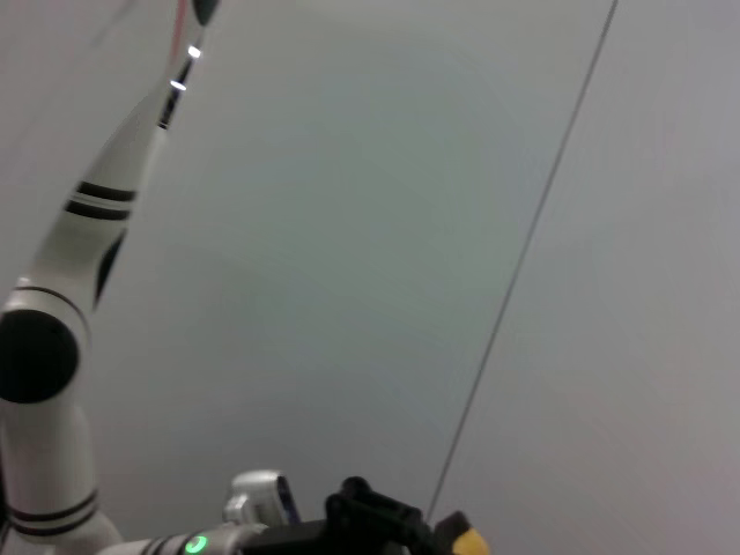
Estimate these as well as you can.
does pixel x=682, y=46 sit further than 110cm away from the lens No.
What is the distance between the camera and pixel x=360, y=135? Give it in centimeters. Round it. Depth: 73cm.
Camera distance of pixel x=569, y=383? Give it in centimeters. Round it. 76cm.
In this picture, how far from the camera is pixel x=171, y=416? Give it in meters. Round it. About 0.71m from the camera.
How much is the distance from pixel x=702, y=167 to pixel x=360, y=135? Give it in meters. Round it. I get 0.38m.
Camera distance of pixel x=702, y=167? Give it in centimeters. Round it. The depth is 78cm.
